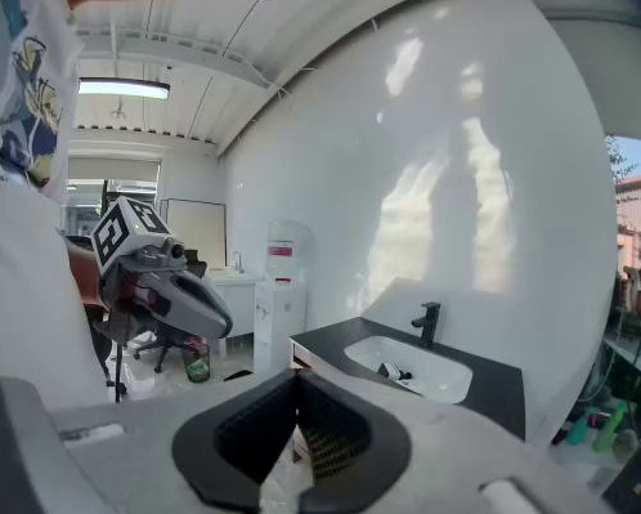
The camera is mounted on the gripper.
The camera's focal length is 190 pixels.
depth to the point at (335, 305) (m): 1.22
real distance the point at (201, 325) to the point at (408, 114) (m): 1.22
Distance (the point at (201, 115), the point at (335, 305)) (m): 3.09
Euclidean distance the point at (214, 182) to the point at (268, 211) (m): 1.97
depth of the point at (182, 210) (m): 2.51
camera-to-point at (201, 115) distance (m): 2.15
